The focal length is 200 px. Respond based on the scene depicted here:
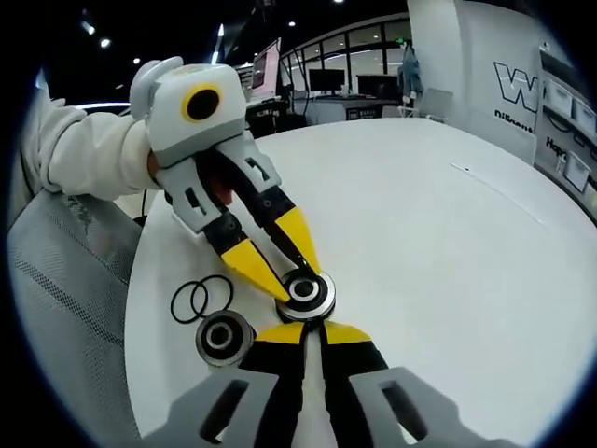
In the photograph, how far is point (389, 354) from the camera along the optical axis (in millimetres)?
103

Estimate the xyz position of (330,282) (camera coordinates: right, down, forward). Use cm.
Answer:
(1.6, 3.6, 13.2)

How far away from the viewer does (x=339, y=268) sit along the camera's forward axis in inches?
6.43

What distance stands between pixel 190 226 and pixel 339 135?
476 mm

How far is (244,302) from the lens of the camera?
14.5cm

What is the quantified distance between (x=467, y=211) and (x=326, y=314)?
0.770ft

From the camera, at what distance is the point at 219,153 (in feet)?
0.457

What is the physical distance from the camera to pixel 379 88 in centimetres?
177.7

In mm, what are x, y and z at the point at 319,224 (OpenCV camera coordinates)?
(14, -6, 210)

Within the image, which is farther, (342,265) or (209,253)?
(209,253)

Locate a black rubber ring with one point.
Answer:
[232,290]

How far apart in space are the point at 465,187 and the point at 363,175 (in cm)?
18.3

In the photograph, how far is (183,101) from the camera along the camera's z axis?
8.5 cm

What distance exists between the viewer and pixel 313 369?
0.102 meters

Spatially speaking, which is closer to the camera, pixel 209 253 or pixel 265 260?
pixel 265 260

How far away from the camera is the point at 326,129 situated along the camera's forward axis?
55.5 centimetres

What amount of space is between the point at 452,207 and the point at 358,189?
0.136 m

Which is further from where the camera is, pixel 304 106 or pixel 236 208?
pixel 304 106
